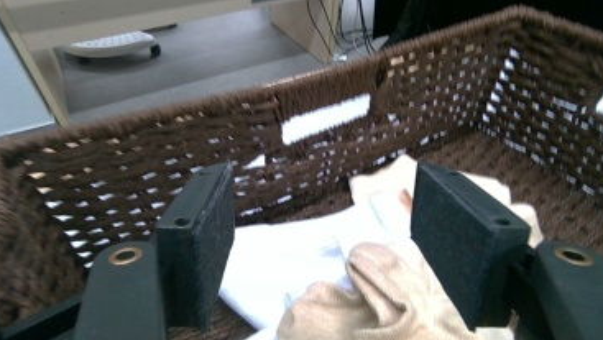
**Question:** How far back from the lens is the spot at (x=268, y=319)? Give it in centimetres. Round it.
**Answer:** 20 cm

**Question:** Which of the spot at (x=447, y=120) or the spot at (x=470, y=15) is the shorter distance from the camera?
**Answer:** the spot at (x=447, y=120)

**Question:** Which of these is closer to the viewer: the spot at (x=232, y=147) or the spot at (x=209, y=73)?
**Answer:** the spot at (x=232, y=147)

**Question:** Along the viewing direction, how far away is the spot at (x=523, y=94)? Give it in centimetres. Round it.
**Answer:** 32 cm

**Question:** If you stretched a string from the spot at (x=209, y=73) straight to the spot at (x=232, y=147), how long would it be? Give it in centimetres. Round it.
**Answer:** 154 cm

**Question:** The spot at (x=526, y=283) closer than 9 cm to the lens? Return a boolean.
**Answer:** true

